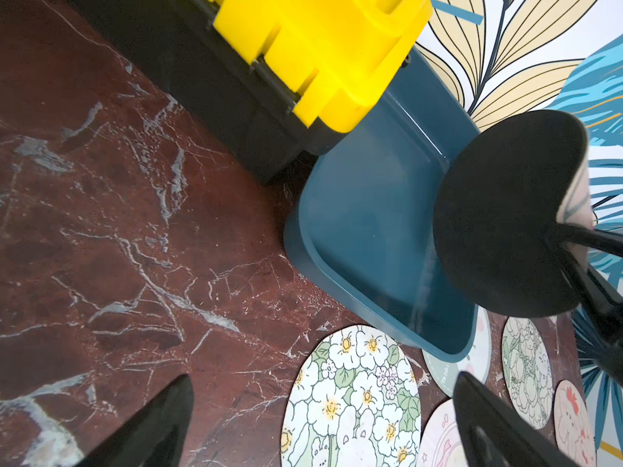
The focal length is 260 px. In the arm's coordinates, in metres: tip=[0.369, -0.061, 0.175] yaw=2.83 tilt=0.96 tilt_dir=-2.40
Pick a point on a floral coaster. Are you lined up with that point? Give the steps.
Floral coaster: pixel (351, 425)
Going straight down, the gripper lands at: (213, 352)
Error right in the picture ≈ 0.141 m
Error up in the picture ≈ -0.070 m
Picture right, in the arm's axes = (cos(yaw), sin(yaw)) = (cos(2.83), sin(2.83)) = (-0.952, 0.307)
Picture up, in the arm's axes = (-sin(yaw), cos(yaw)) = (-0.307, -0.952)
Move = error right × picture right + error up × picture up = 0.141 × (-0.952, 0.307) + (-0.070) × (-0.307, -0.952) = (-0.113, 0.110) m
Goal = tip + move = (0.369, -0.061) + (-0.113, 0.110) = (0.256, 0.049) m
Distance to move = √((-0.113)² + 0.110²) = 0.158 m
Lined up (within 0.02 m)? 0.158 ≥ 0.02, so no
